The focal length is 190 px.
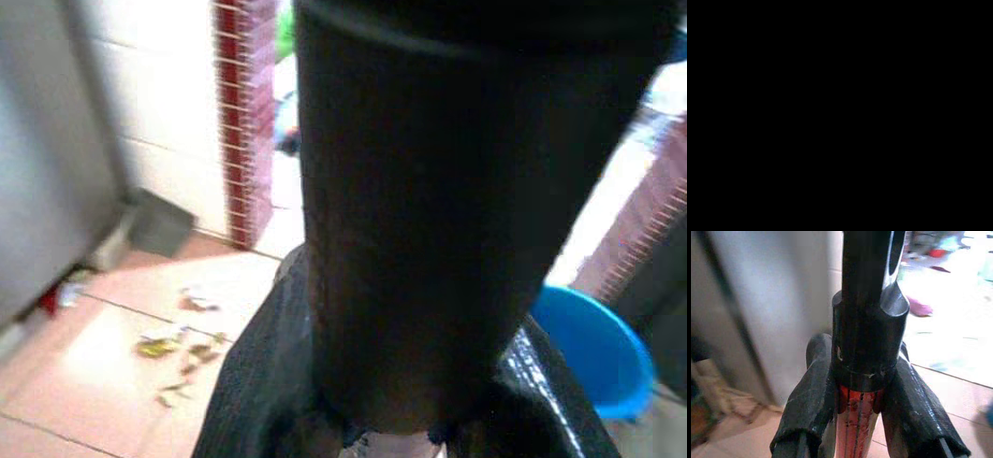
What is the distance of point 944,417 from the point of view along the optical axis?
5.7 centimetres

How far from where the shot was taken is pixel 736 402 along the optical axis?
0.862 meters

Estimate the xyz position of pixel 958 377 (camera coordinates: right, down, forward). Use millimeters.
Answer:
(698, 198, 1165)

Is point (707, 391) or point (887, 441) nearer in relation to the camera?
point (887, 441)

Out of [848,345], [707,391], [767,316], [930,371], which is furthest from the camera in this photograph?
[930,371]

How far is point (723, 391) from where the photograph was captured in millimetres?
816

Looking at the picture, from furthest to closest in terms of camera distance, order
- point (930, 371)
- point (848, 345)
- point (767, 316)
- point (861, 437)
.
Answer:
point (930, 371), point (767, 316), point (861, 437), point (848, 345)

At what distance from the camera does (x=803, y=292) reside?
804 millimetres

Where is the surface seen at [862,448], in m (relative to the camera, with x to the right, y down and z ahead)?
(0.010, 0.055, 0.103)

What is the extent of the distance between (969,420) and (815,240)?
1104mm

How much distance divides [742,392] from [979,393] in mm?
1245

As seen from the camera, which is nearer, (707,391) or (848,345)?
(848,345)

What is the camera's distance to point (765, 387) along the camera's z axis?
2.570 feet

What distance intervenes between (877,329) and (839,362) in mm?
18

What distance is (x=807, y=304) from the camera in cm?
85.4

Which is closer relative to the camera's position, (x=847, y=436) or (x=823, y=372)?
(x=823, y=372)

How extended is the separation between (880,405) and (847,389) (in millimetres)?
18

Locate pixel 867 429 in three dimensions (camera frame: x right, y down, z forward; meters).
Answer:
(0.011, 0.040, 0.090)

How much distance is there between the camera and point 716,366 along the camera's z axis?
84.0 cm

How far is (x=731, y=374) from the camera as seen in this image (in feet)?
2.718

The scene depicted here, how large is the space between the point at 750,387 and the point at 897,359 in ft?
2.940

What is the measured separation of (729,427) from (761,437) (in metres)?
0.167

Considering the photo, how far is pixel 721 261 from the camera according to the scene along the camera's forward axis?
17.86 inches
